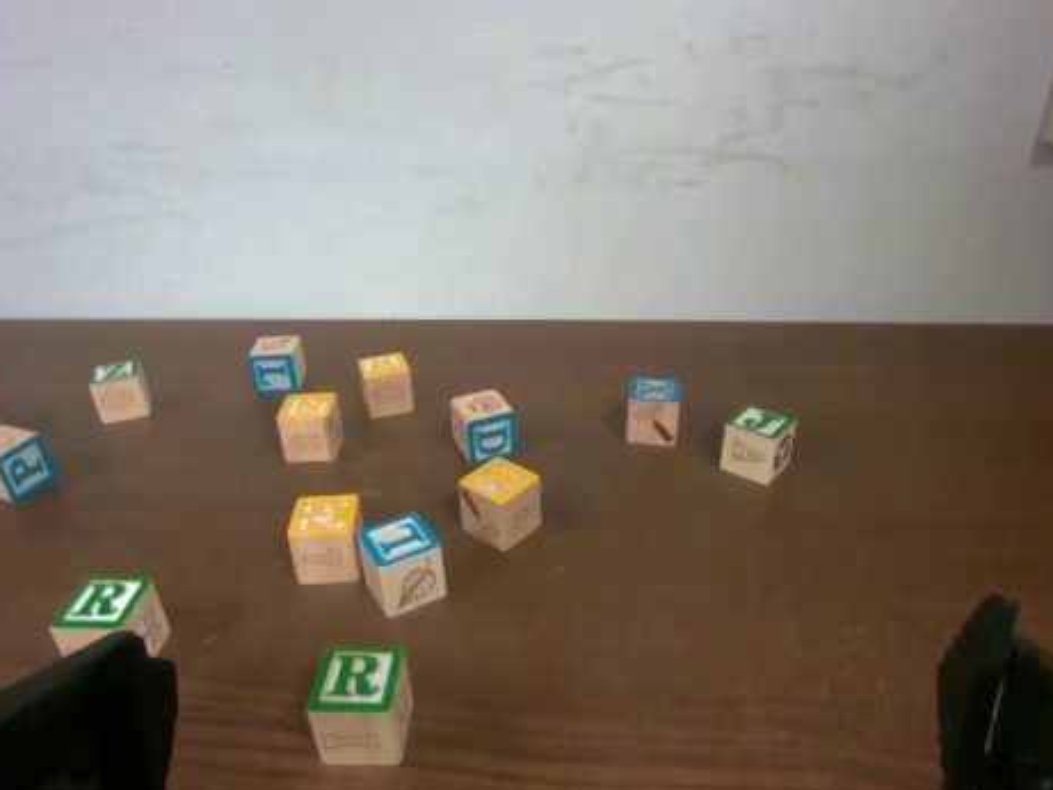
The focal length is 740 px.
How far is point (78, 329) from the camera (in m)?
0.638
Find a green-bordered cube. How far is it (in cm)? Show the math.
Location: (357, 711)
Endpoints: (359, 647), (359, 763)
Apparent span = 763 - 647 = 116 px
Real span: about 4.1 cm
Distance = focal length * real span / apparent span = 740 * 4.1 / 116 = 26.2 cm
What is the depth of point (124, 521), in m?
0.404
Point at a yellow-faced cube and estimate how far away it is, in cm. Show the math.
Location: (499, 492)
Endpoints: (500, 460), (500, 549)
Apparent span = 549 - 460 = 89 px
Real span: about 4.5 cm
Distance = focal length * real span / apparent span = 740 * 4.5 / 89 = 37.4 cm
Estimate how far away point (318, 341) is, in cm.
60.7
